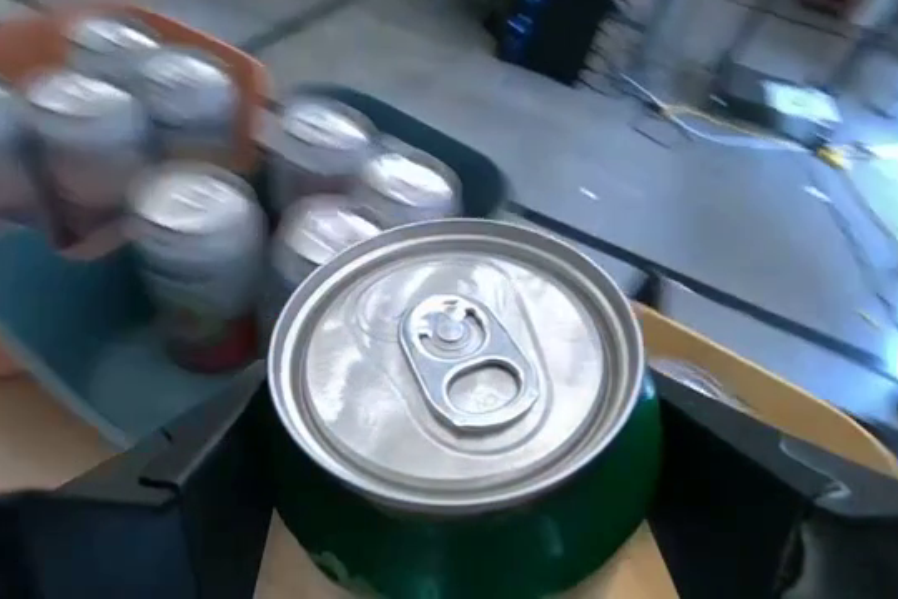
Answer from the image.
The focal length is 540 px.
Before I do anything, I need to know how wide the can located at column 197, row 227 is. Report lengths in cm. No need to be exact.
Just about 6 cm.
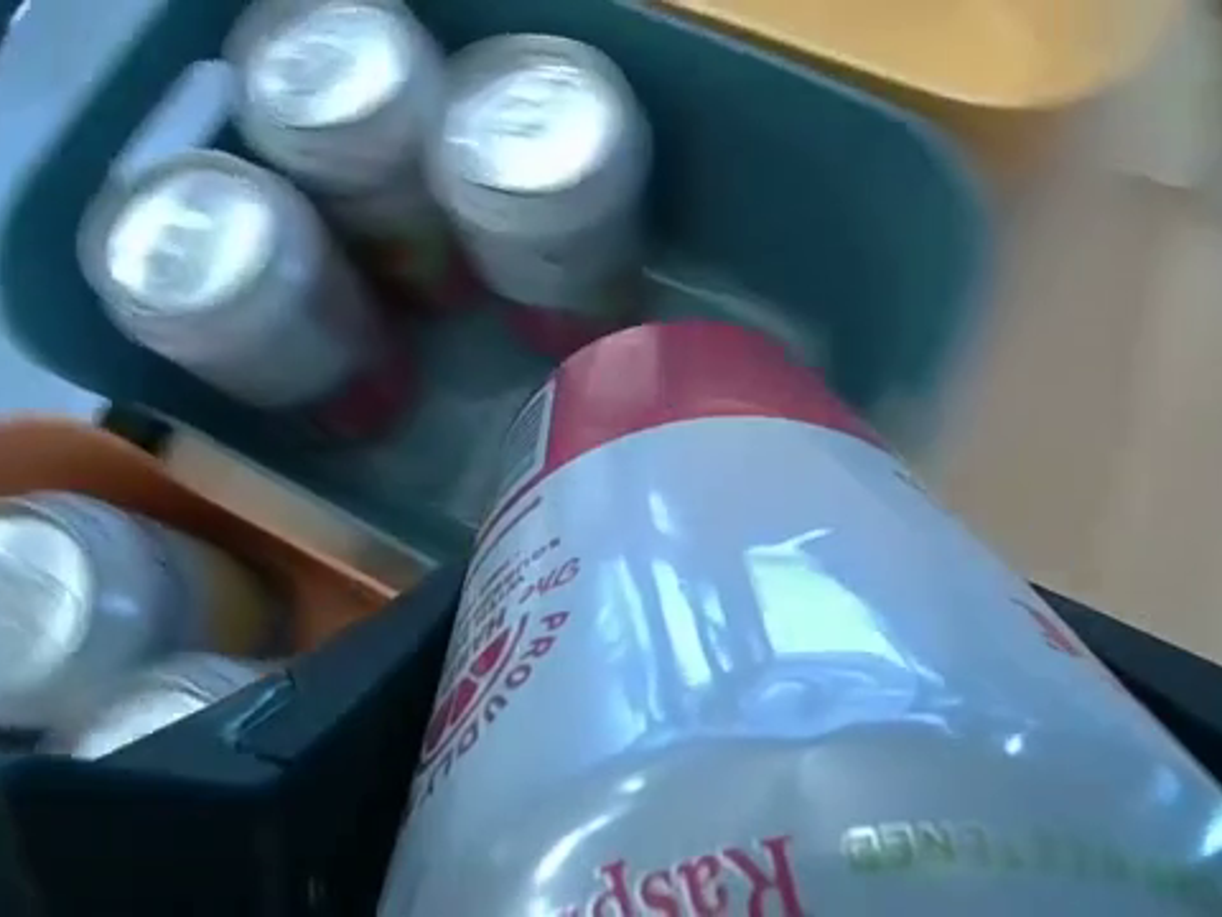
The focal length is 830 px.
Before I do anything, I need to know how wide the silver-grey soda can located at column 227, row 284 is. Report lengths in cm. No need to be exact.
Just about 6 cm.
